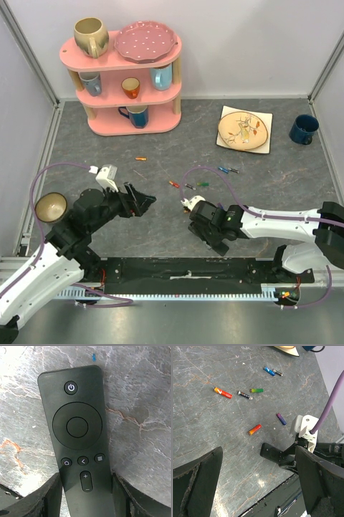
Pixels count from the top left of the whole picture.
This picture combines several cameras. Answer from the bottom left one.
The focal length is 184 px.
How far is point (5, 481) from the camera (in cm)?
15.7
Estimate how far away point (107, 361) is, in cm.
11.2
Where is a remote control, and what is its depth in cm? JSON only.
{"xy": [76, 426], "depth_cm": 11.9}
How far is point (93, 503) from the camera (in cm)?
15.1
